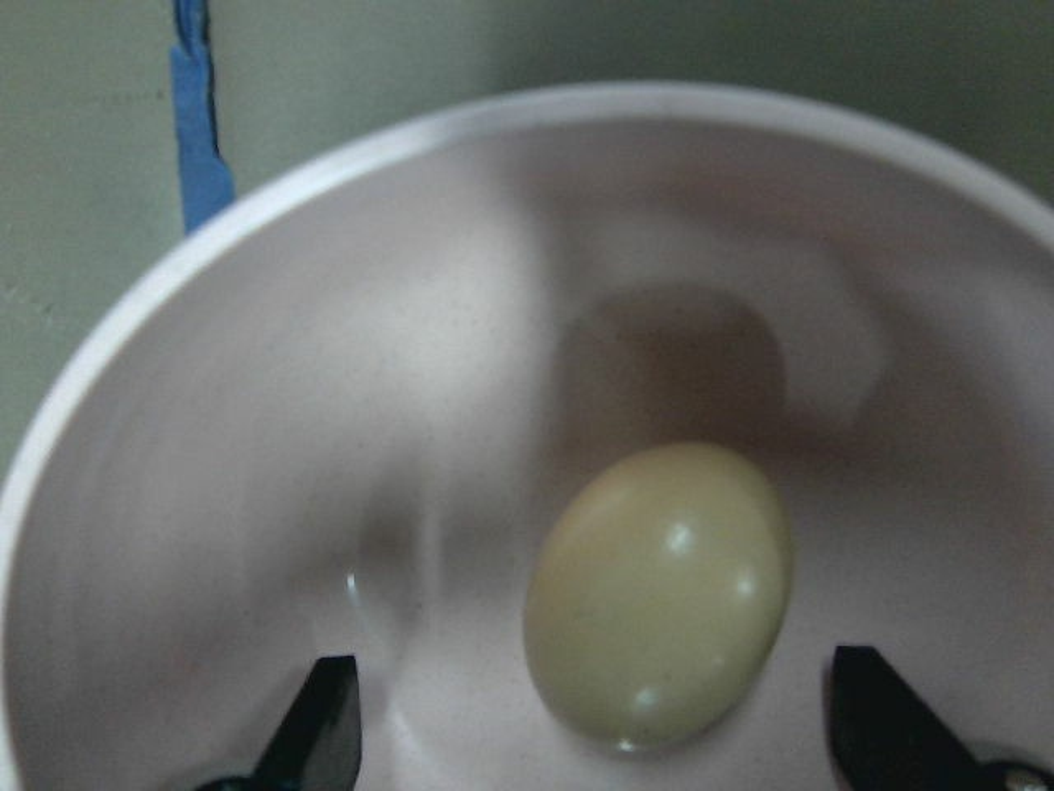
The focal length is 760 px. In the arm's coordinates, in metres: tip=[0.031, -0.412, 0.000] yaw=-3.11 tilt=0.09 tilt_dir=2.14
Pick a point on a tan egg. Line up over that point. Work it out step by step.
Tan egg: pixel (661, 585)
Spot straight below the gripper: (590, 672)
Error right in the image: about 0.009 m
Error up in the image: about 0.032 m
Image right, in the arm's axes = (cos(yaw), sin(yaw)) = (cos(-3.11), sin(-3.11)) = (-1.000, -0.032)
Image up, in the arm's axes = (-sin(yaw), cos(yaw)) = (0.032, -1.000)
Move = error right * image right + error up * image up = 0.009 * (-1.000, -0.032) + 0.032 * (0.032, -1.000) = (-0.008, -0.032) m
New position = tip + move = (0.031, -0.412) + (-0.008, -0.032) = (0.023, -0.444) m
Distance to move = sqrt((-0.008)^2 + (-0.032)^2) = 0.033 m
Lined up to begin with (within 0.02 m)? 0.033 >= 0.02, so no
